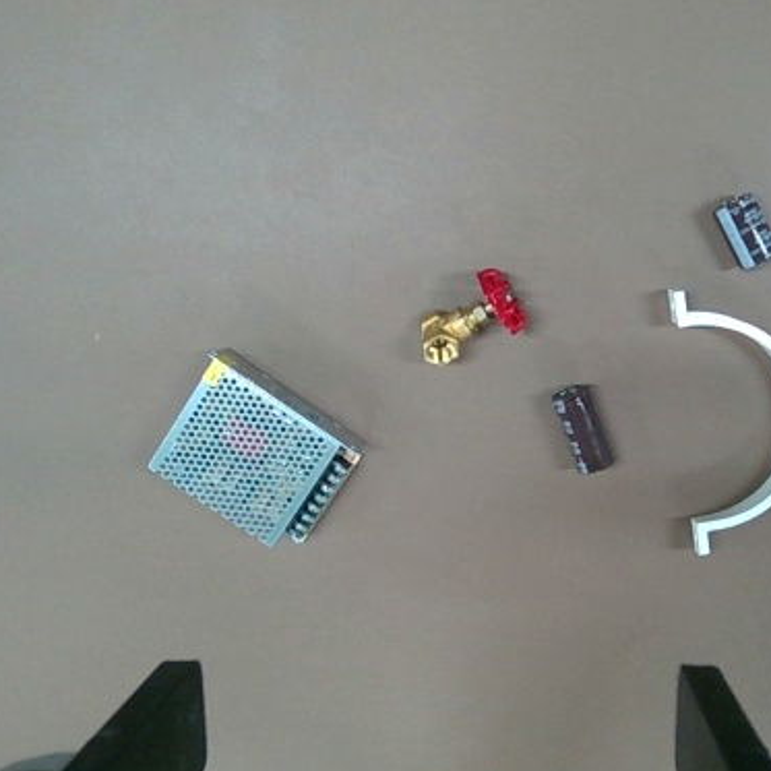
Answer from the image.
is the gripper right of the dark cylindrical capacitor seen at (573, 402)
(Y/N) N.
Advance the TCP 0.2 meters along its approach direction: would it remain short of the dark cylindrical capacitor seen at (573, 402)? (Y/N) Y.
